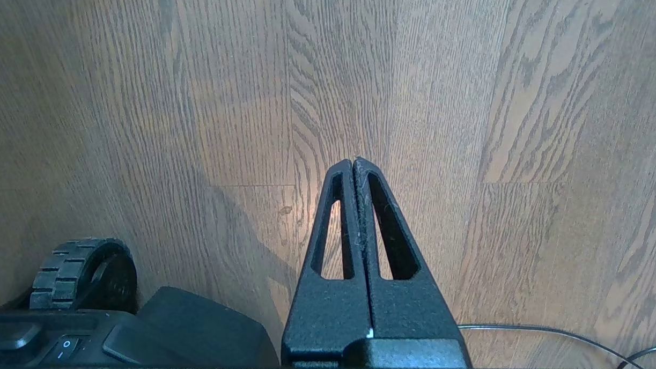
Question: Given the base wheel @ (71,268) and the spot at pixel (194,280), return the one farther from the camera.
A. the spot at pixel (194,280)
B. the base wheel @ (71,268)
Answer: A

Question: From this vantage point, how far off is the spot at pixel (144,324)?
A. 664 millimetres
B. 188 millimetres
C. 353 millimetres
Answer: C

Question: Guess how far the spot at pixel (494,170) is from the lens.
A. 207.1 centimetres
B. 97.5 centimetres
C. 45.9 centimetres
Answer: C

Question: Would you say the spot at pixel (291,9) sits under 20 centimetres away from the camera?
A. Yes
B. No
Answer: B

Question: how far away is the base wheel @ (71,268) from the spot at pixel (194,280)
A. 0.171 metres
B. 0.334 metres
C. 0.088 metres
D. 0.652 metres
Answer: A

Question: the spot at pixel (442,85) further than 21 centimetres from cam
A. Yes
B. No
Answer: A

